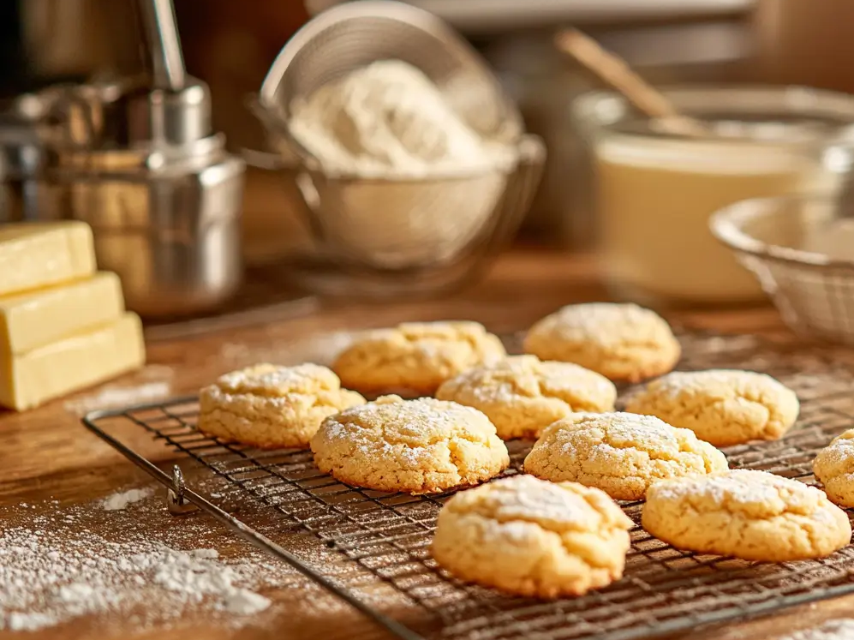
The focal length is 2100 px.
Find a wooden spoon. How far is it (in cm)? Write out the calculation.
Position in the image: (628, 83)
Edge pixels: (559, 32), (705, 135)
Span in the image = sqrt((705 - 559)^2 + (135 - 32)^2) = 179 px
Physical span: about 9.3 cm
Depth = focal length * physical span / span in the image = 2100 * 9.3 / 179 = 109.1 cm
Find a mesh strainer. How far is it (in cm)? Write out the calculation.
Position in the image: (412, 203)
Edge pixels: (322, 13), (479, 268)
Span in the image = sqrt((479 - 322)^2 + (268 - 13)^2) = 299 px
Physical span: about 15.4 cm
Depth = focal length * physical span / span in the image = 2100 * 15.4 / 299 = 108.2 cm
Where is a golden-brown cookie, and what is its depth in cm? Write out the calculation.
Position in the image: (618, 452)
Edge pixels: (529, 452), (726, 460)
Span in the image = sqrt((726 - 529)^2 + (460 - 452)^2) = 197 px
Physical span: about 7.4 cm
Depth = focal length * physical span / span in the image = 2100 * 7.4 / 197 = 78.9 cm
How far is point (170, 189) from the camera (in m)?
0.969
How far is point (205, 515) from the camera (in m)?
0.797
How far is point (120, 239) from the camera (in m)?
0.972
